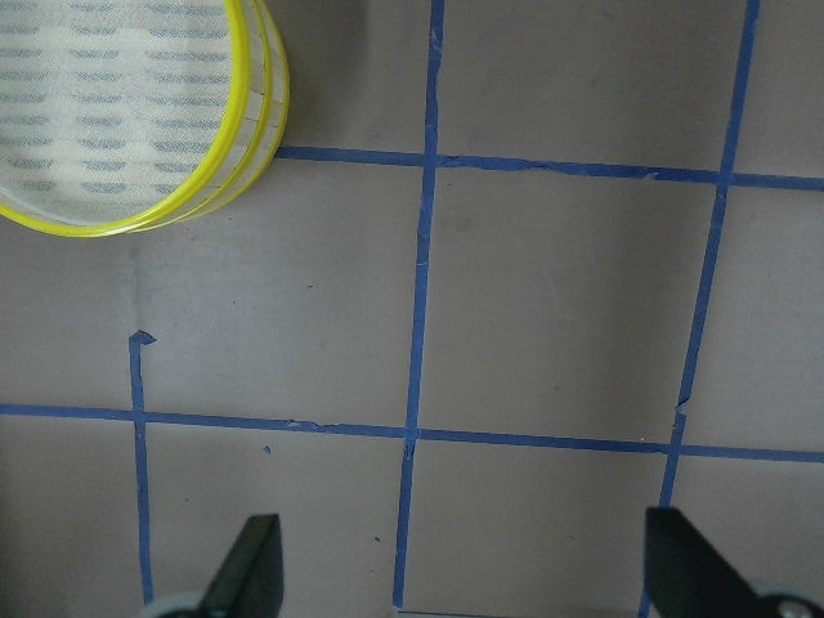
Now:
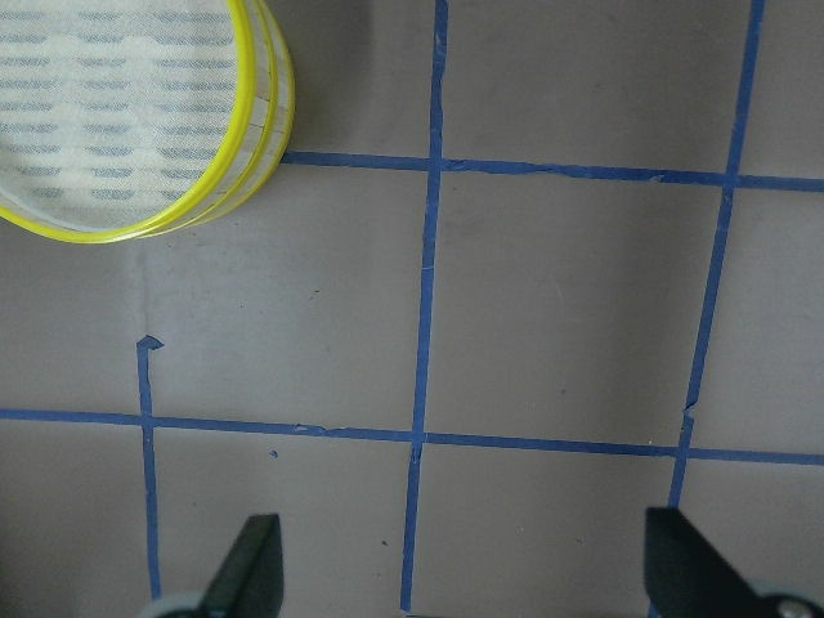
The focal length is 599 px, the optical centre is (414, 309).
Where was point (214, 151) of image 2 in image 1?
[208, 144]
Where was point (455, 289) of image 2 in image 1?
[449, 285]
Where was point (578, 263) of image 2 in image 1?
[573, 260]
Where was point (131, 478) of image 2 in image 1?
[123, 474]
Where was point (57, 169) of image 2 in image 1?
[48, 162]
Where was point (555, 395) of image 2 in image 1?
[549, 392]
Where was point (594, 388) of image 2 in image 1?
[587, 385]
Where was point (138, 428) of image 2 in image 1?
[130, 423]
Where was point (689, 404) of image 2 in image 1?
[681, 402]
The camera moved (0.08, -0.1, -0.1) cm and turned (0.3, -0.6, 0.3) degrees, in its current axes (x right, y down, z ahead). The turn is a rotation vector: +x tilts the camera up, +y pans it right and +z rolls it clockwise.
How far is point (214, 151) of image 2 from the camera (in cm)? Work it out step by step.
Same point in image 1: (208, 144)
Lens distortion: small
With the camera's turn undone = (208, 144) rotated by (-0.3, 0.6, -0.3) degrees = (214, 149)
Disparity in y = 149 − 151 = -2 px, too small to triangulate
Depth by eye ≈ 39.8 cm
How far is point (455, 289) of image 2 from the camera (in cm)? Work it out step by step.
Same point in image 1: (449, 285)
Lens distortion: small
With the camera's turn undone = (449, 285) rotated by (-0.3, 0.6, -0.3) degrees = (455, 288)
Disparity in y = 288 − 289 = -1 px, too small to triangulate
Depth by eye ≈ 50.4 cm
